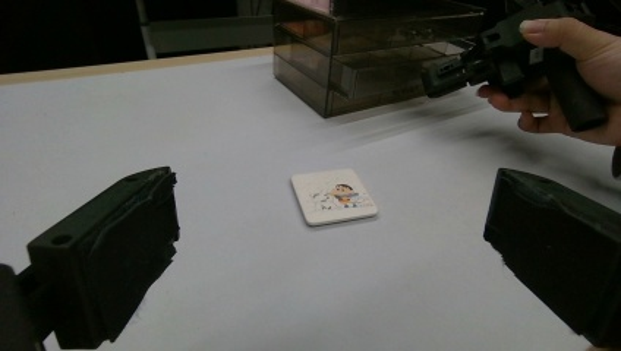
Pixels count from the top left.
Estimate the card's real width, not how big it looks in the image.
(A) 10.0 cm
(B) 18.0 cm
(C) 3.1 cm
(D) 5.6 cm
(D) 5.6 cm
